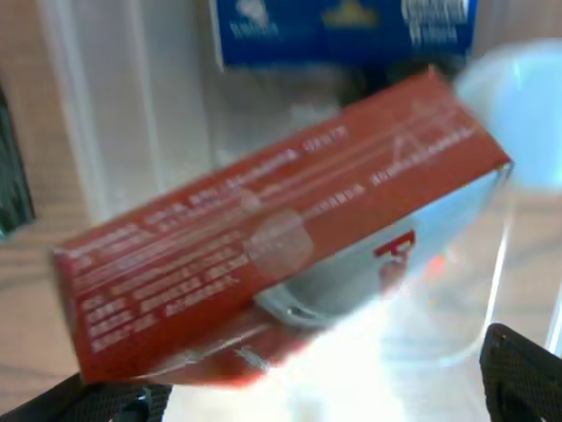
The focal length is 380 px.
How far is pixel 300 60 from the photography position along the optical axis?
0.144m

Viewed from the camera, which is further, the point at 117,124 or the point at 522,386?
the point at 117,124

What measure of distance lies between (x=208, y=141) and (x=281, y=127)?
36mm

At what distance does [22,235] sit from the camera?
0.208 m

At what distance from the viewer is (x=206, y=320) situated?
0.213ft

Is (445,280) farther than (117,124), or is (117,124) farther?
(445,280)

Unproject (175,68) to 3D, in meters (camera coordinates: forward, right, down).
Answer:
(0.177, -0.048, -0.064)

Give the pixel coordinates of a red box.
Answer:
[281,223]

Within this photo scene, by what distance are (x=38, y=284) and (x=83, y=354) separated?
183 millimetres

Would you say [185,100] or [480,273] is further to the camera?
[480,273]

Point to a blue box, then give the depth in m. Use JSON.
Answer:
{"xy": [340, 28], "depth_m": 0.139}

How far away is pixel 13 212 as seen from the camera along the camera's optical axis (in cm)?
18.8

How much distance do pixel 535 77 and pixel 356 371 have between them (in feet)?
0.628

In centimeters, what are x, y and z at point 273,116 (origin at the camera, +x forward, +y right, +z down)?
(18.3, -0.3, -4.5)

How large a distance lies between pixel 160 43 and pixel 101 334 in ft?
0.476

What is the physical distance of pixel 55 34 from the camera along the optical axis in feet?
0.571

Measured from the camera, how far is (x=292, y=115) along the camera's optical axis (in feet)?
0.600

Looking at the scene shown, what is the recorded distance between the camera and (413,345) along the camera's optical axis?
23.0 cm

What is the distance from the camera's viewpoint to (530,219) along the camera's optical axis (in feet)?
0.653
